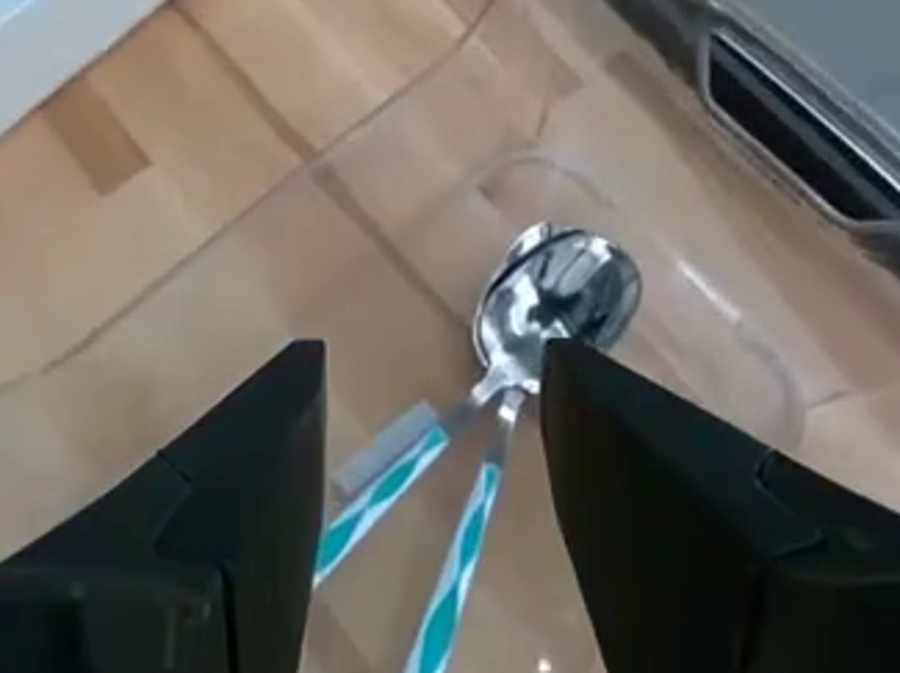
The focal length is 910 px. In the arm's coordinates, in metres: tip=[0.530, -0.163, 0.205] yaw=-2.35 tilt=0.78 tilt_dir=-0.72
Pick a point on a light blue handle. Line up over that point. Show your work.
Light blue handle: pixel (353, 524)
Going straight down, the gripper lands at: (432, 539)
Offset right in the image ≈ -0.026 m
Offset up in the image ≈ 0.004 m
Image right, in the arm's axes = (cos(yaw), sin(yaw)) = (cos(-2.35), sin(-2.35)) = (-0.703, -0.711)
Image up, in the arm's axes = (-sin(yaw), cos(yaw)) = (0.711, -0.703)
Move = offset right * image right + offset up * image up = -0.026 * (-0.703, -0.711) + 0.004 * (0.711, -0.703) = (0.021, 0.016) m
Goal = tip + move = (0.530, -0.163) + (0.021, 0.016) = (0.551, -0.147) m
Distance to move = sqrt(0.021^2 + 0.016^2) = 0.026 m
Already lined up (within 0.02 m)? 0.026 >= 0.02, so no
